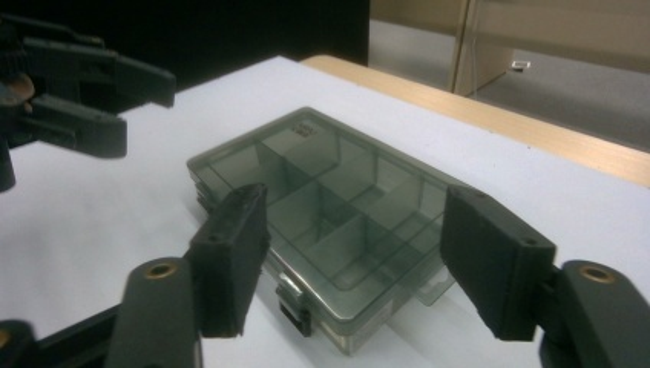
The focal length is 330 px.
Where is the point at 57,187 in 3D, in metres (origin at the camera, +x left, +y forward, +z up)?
(0.273, 0.339, -0.003)

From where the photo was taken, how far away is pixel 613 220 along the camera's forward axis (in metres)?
0.253

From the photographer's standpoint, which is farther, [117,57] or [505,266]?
[117,57]

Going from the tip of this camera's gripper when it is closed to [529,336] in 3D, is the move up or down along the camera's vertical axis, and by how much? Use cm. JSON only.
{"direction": "down", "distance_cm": 2.6}

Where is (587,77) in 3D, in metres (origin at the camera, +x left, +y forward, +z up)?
(-1.517, 1.893, 0.619)

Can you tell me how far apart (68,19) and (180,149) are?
0.549m

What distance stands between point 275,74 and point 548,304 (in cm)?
51.9

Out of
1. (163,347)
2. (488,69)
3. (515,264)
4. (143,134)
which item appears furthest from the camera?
(488,69)

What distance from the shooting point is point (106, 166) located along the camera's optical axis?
0.364m

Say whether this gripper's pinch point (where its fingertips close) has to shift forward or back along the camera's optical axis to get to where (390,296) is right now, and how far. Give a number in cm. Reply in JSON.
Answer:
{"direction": "forward", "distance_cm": 6.3}

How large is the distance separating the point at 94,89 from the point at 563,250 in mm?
898

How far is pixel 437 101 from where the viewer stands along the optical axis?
1.540ft

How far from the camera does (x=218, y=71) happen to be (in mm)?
954

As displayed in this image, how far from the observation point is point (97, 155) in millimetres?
173

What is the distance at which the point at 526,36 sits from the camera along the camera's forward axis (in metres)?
1.400

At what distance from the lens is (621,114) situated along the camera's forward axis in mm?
1569

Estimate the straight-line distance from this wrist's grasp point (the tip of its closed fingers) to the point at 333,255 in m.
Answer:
0.113

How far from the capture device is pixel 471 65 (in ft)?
5.573

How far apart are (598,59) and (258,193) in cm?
164.6

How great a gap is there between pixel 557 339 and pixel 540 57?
8.703 feet

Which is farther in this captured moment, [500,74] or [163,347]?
[500,74]

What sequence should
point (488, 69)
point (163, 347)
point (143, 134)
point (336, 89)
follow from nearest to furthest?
1. point (163, 347)
2. point (143, 134)
3. point (336, 89)
4. point (488, 69)

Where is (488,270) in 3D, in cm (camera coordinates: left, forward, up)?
(-3.9, 7.9, -2.0)

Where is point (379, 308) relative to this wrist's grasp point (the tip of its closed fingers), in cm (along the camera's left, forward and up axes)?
(-2.0, 6.0, -5.6)

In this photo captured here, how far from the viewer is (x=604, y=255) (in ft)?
0.756

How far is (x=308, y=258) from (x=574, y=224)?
210 millimetres

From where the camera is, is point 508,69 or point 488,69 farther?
point 508,69
